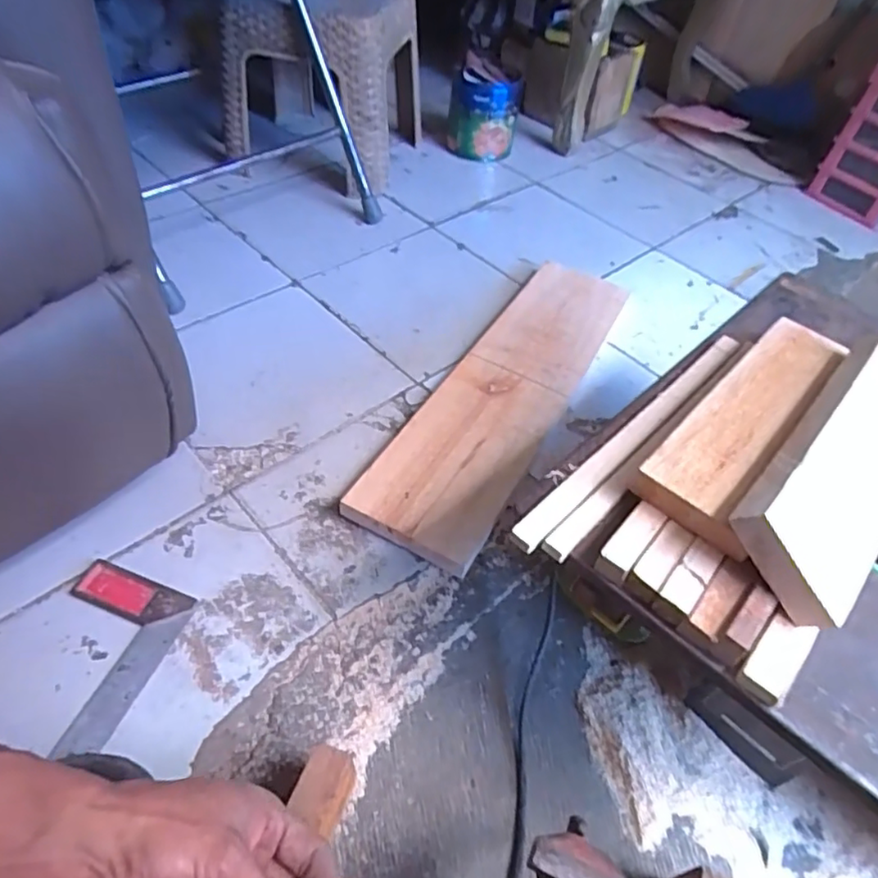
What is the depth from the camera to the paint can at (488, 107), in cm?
129.0
